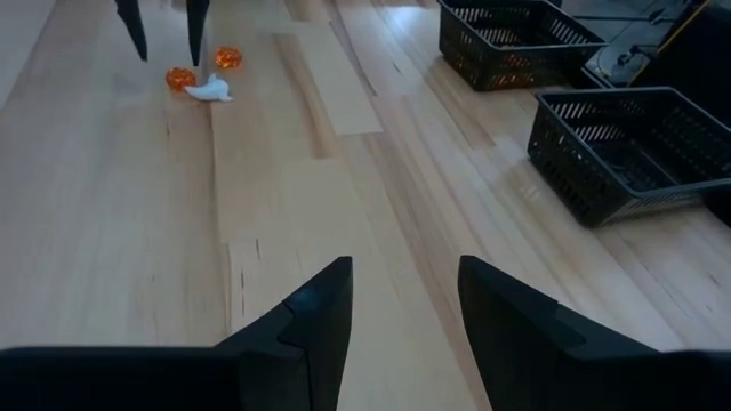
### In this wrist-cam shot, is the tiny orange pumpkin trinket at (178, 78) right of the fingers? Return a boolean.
false

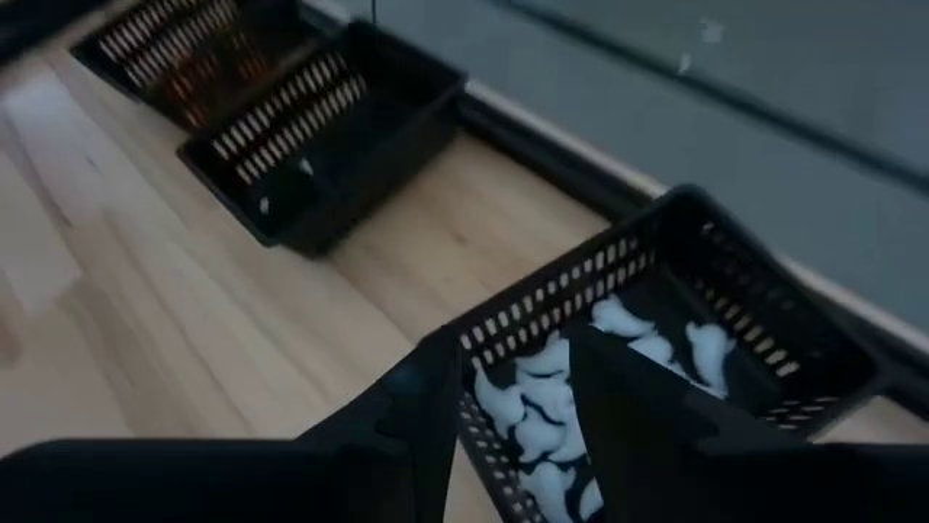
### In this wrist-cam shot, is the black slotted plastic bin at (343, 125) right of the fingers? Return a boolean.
false

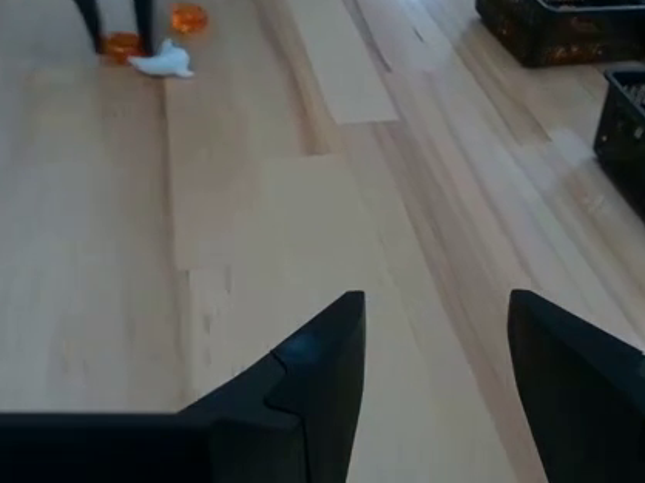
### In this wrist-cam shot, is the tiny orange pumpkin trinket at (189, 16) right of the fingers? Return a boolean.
false

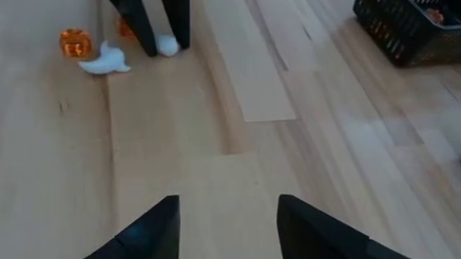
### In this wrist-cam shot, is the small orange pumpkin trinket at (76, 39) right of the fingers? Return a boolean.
false

